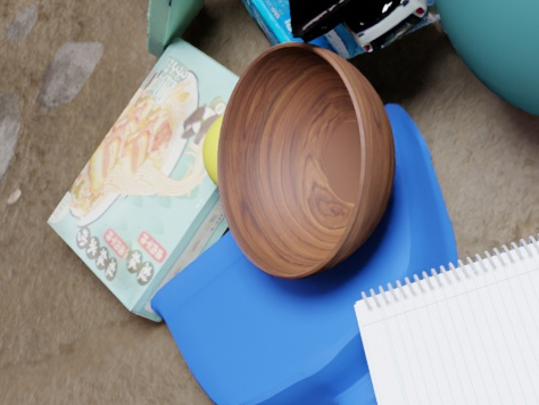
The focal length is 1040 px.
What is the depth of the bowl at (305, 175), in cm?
66.8
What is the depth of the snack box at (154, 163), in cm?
84.2
